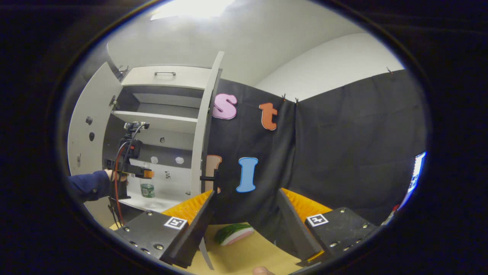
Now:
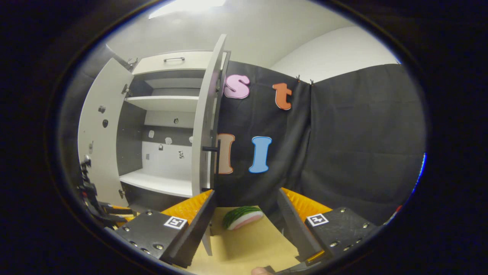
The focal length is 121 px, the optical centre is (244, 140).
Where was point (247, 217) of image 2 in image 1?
[239, 233]
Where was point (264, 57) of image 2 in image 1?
[249, 75]
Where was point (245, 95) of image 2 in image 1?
[232, 116]
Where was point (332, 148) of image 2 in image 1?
[318, 165]
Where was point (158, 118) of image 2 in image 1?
[144, 135]
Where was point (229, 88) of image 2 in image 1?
[217, 108]
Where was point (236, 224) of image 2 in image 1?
[229, 240]
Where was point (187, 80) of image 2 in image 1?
[175, 97]
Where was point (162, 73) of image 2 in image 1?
[152, 87]
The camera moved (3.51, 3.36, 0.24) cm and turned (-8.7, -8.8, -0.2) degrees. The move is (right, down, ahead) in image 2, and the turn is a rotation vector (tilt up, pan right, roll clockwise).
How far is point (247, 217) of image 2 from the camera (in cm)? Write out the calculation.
Match in image 1: (239, 233)
Lens distortion: too large to triangulate
Depth by eye ≈ 75.0 cm
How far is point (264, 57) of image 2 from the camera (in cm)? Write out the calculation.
Match in image 1: (249, 75)
Lens distortion: too large to triangulate
Depth by eye ≈ 173.7 cm
